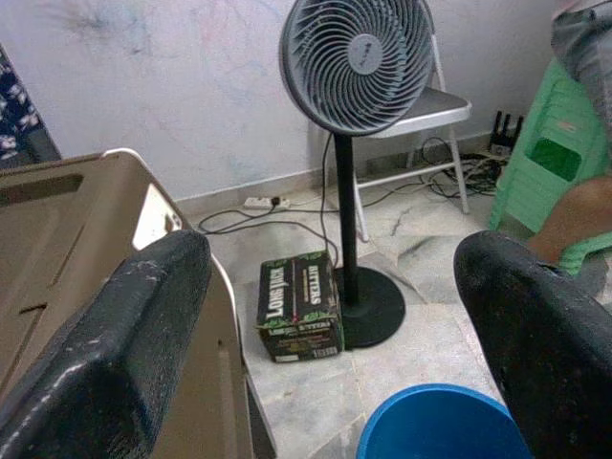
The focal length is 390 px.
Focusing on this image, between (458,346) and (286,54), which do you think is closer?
(286,54)

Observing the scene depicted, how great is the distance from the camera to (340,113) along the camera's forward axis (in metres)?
0.638

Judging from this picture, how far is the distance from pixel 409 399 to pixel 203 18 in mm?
1178

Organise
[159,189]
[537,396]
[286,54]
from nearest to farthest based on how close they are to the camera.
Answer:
[537,396] < [159,189] < [286,54]

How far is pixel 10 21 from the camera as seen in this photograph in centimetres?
104.7

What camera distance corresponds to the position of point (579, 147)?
951 mm

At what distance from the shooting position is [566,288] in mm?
69

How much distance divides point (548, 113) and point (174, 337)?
1.193 m

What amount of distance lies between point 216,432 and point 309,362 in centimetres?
69.2

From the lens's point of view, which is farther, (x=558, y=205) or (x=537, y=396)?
(x=558, y=205)

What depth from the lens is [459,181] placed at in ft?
4.402

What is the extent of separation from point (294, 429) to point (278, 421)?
0.039m

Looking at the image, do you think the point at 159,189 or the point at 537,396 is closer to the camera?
the point at 537,396

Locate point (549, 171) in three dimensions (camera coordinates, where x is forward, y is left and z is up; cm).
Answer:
(103.5, -63.9, 16.4)

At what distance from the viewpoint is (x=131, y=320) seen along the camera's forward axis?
0.061 meters

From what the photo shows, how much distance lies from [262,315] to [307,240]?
0.440m

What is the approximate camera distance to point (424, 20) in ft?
2.032

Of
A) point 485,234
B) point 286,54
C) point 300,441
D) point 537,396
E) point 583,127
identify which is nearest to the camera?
point 537,396

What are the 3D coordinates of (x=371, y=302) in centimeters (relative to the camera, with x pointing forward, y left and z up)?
(104.5, -16.3, -18.8)

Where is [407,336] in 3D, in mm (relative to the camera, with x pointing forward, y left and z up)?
(975, -244, -260)

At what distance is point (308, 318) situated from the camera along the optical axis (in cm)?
86.8

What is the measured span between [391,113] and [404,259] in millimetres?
623

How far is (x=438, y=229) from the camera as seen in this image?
1.290m
